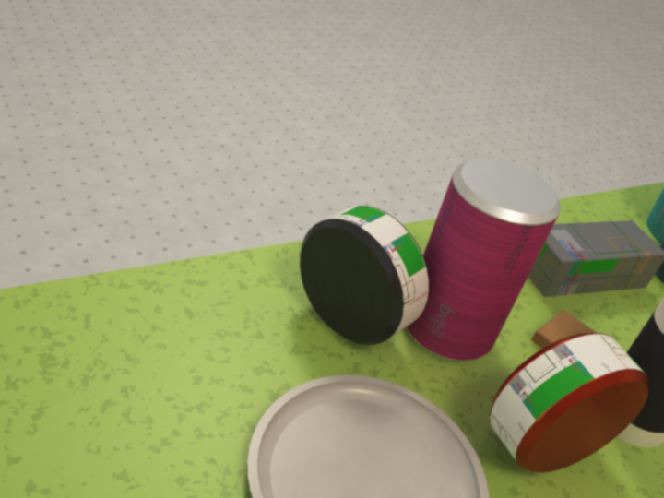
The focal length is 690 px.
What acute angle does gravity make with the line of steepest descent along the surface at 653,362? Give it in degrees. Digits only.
0
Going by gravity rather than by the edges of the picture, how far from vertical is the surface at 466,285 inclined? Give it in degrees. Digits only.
0
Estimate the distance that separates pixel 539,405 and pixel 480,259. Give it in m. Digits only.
0.090
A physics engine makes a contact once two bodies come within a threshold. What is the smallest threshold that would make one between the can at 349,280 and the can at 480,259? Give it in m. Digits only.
0.004
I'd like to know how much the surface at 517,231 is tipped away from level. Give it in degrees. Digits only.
90
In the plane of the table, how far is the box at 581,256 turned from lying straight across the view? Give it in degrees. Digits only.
19
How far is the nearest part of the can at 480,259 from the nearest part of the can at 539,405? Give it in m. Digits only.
0.052
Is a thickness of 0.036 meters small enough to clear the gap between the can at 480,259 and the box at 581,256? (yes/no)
yes
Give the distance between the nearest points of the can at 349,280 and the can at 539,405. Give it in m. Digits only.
0.068
